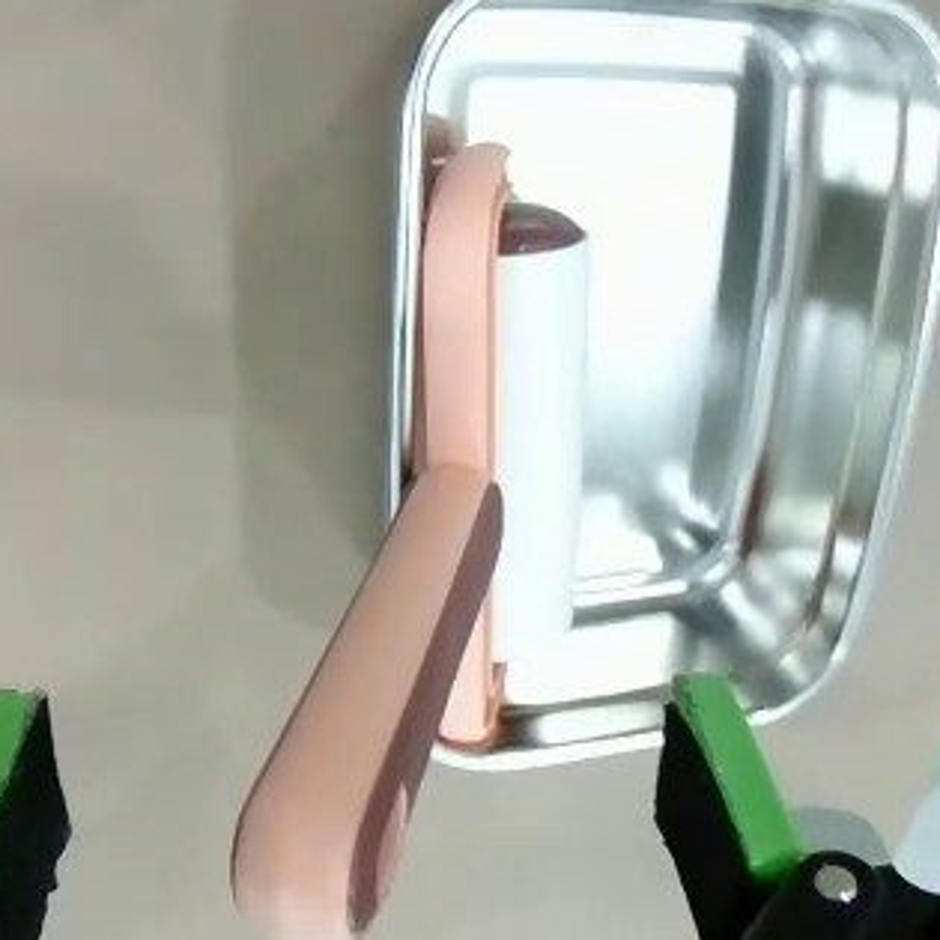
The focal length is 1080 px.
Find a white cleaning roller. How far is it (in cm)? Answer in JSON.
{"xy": [541, 246], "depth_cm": 21.8}
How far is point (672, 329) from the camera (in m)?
0.278
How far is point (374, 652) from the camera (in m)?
0.160
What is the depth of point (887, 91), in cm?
22.1
